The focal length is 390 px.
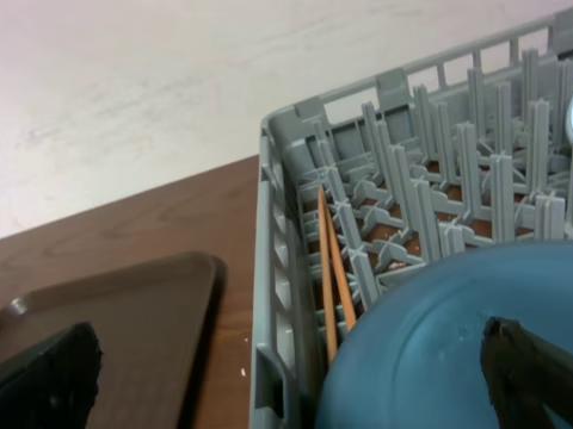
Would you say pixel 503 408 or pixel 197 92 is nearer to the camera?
pixel 503 408

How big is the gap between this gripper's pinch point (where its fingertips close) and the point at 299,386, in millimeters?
117

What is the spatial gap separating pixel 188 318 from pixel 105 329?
0.311 ft

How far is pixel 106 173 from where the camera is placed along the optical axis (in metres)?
0.621

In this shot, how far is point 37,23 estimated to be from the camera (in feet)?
1.640

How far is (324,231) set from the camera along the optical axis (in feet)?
1.139

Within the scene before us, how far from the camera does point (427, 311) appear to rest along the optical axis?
0.157m

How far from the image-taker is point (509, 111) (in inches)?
13.42

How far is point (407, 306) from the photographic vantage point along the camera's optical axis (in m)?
0.162

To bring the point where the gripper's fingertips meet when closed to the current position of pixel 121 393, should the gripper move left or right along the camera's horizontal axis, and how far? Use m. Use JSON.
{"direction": "left", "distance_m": 0.132}

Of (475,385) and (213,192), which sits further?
(213,192)

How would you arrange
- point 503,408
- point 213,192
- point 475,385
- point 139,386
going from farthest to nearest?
point 213,192, point 139,386, point 475,385, point 503,408

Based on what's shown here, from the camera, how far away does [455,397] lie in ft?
0.436

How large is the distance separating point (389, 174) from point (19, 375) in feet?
1.127

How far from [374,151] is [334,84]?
174 millimetres

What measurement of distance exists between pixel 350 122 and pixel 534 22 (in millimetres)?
211

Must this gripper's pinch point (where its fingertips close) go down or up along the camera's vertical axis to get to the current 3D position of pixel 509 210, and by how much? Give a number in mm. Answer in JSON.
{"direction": "up", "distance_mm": 37}

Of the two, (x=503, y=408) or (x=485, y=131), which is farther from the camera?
(x=485, y=131)

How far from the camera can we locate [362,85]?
0.422 meters

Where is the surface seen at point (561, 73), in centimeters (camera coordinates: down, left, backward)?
(-12.1, -23.6, -33.1)

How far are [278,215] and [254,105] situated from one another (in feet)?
0.951

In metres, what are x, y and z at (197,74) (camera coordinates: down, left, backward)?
(-0.195, 0.124, -0.535)

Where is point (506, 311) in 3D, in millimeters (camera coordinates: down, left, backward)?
(37, -84, -148)

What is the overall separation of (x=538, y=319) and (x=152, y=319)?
1.067ft

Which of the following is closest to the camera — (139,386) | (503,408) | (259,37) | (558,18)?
(503,408)

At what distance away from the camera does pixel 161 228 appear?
516mm

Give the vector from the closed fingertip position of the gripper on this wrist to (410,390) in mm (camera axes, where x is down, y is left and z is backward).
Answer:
(29, -46, -45)
